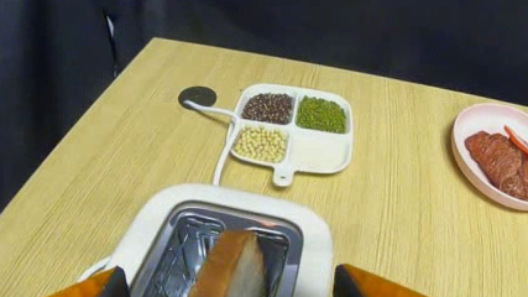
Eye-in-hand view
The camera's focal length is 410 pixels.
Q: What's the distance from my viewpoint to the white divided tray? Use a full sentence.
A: Seen from the camera, the white divided tray lies at a depth of 48 cm.
